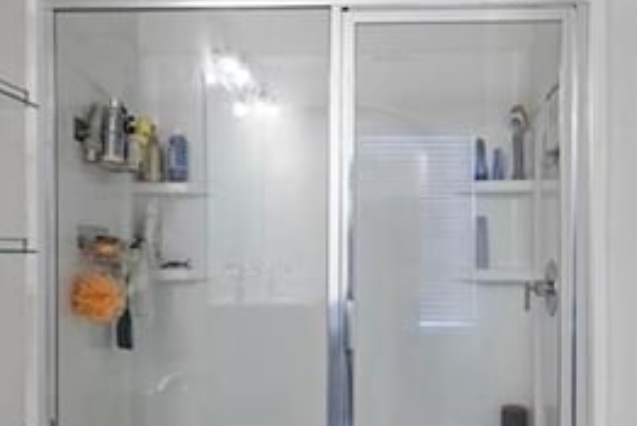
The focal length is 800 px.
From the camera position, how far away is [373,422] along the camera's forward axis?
2.32m

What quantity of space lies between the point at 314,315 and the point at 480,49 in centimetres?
91

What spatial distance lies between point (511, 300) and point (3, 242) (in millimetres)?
1379

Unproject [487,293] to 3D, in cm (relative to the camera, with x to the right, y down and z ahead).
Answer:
(50, 24, 231)

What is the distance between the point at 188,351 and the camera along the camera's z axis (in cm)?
241

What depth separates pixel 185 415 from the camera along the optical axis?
241 cm

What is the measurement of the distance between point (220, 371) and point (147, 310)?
11.3 inches

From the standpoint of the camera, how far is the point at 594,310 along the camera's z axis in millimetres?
2061

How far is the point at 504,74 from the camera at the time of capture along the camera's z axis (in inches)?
91.6

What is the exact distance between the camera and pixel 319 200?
2326mm

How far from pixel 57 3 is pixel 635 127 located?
159cm

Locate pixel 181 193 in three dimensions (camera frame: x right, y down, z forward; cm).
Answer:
(-41, -5, 240)

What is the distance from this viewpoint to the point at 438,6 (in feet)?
7.39

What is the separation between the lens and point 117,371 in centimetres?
242

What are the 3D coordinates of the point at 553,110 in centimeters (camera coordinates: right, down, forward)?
(67, -28, 227)

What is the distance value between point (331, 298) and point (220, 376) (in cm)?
45

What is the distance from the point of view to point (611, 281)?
6.59ft

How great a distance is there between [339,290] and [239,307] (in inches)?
13.0
